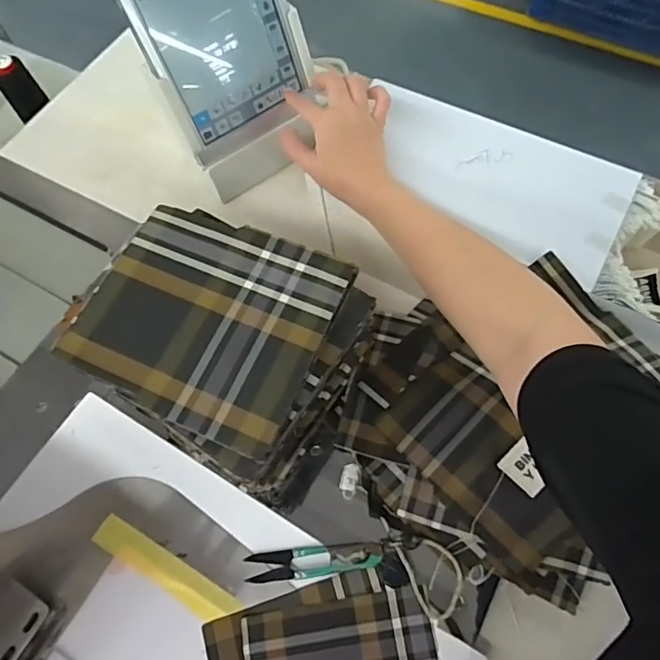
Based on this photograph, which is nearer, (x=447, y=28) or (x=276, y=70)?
(x=276, y=70)

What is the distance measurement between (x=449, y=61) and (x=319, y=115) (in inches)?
78.18

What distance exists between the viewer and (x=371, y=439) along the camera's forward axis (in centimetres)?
43.8

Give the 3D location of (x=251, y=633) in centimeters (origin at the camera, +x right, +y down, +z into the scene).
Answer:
(-5.9, 22.5, 38.8)

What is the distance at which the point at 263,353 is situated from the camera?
1.168 feet

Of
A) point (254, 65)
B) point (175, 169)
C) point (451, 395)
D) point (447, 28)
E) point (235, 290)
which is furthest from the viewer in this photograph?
point (447, 28)

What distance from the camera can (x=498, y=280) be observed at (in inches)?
15.28

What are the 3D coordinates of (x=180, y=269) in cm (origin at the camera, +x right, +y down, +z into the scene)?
(-11.0, -4.4, 38.4)

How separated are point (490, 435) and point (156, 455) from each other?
27.6 centimetres

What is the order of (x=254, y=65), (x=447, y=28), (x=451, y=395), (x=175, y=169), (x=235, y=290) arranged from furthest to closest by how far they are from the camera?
(x=447, y=28), (x=175, y=169), (x=254, y=65), (x=451, y=395), (x=235, y=290)

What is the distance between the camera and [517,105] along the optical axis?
2202 mm

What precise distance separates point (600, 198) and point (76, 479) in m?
0.55

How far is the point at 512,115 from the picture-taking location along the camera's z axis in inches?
87.80

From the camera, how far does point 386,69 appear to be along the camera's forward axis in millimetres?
2347

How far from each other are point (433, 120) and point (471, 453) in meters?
0.34

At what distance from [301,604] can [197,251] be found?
0.909 feet

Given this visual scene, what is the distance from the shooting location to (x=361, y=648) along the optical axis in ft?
1.25

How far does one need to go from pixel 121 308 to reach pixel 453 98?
2260mm

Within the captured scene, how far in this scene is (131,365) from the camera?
0.35 m

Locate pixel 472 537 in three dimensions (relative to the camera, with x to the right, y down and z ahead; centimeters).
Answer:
(11.1, 16.1, 40.4)

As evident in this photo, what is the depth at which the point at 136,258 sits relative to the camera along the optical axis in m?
0.39

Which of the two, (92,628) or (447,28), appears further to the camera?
(447,28)

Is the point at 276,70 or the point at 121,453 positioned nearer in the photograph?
the point at 121,453
